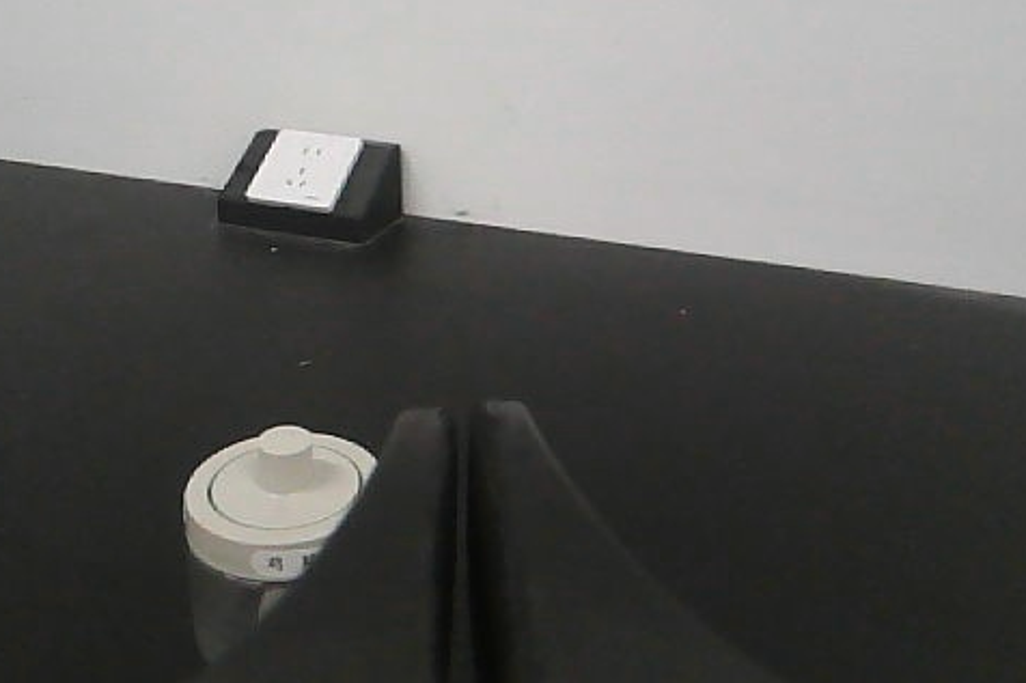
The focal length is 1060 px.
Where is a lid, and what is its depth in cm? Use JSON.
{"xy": [272, 494], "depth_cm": 43.1}
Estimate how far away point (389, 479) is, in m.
0.10
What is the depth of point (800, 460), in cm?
61.6
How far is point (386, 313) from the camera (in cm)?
79.1
